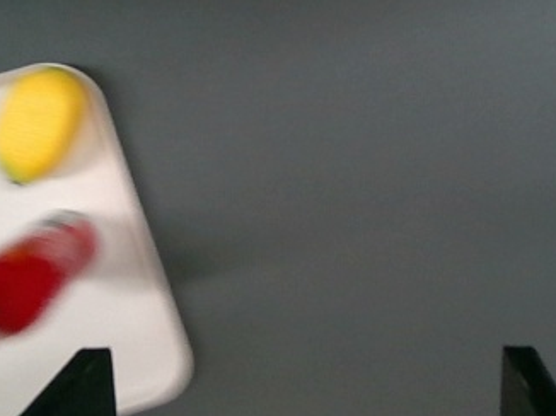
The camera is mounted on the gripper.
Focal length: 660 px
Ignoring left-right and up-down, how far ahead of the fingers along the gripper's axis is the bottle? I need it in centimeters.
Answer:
Still 20.2 centimetres.
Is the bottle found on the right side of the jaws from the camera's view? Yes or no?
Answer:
No
